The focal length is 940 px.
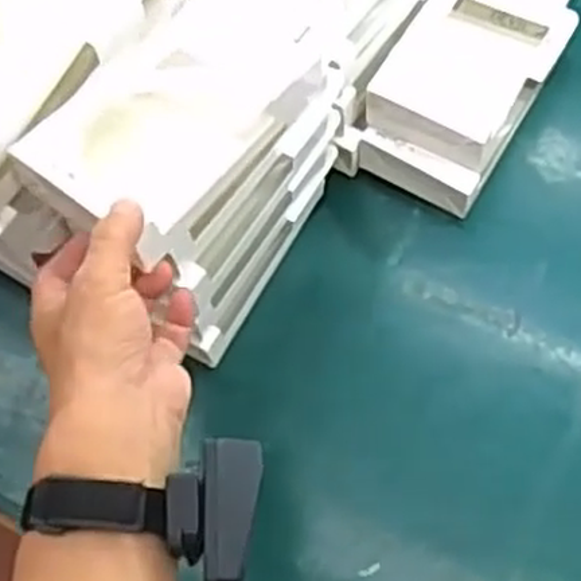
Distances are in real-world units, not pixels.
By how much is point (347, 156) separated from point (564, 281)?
195 millimetres

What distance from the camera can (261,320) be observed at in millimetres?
727

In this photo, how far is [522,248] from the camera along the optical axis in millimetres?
719

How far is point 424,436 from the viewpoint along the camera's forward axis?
2.201 ft

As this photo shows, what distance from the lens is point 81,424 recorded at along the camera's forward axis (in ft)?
1.51

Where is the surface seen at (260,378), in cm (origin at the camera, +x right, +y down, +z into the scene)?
(-2.1, 6.6, 71.0)

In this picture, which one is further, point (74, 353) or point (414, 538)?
point (414, 538)

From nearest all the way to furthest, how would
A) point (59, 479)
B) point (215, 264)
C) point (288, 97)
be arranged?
1. point (59, 479)
2. point (288, 97)
3. point (215, 264)

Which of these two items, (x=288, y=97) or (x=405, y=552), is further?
(x=405, y=552)

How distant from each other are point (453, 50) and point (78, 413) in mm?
416

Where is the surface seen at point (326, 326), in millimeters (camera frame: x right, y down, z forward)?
(28, 27, 717)

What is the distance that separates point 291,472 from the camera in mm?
679

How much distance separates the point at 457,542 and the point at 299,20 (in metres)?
0.36

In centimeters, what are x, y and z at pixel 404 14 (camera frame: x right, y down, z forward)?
(8.7, -21.0, 71.8)

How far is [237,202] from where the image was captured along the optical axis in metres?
0.62

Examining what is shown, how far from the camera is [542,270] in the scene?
0.71 m

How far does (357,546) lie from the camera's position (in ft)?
2.14

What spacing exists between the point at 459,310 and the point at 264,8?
0.851ft

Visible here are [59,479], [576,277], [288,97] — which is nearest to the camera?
[59,479]

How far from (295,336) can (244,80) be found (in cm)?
21.5

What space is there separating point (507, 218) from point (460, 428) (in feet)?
0.57

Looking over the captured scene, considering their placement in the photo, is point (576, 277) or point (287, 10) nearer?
point (287, 10)

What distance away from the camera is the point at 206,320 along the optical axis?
66.0 cm
